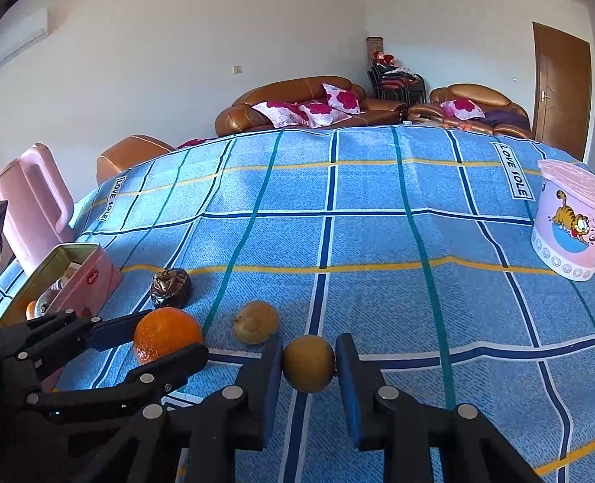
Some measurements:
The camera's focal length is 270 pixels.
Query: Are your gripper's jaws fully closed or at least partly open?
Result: Partly open
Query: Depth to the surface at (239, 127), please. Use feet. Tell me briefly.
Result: Its depth is about 7.2 feet.
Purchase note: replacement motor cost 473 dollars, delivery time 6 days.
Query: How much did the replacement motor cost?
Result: 473 dollars
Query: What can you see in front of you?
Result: A blue checked cloth with small round fruits, a pink pitcher, a box and a cartoon-decorated container on it, with brown sofas and a door in the room behind.
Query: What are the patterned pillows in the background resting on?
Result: The white and pink patterned pillows are on the brown sofas.
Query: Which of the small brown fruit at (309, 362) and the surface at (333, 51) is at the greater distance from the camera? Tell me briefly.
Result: The surface at (333, 51) lies farther out.
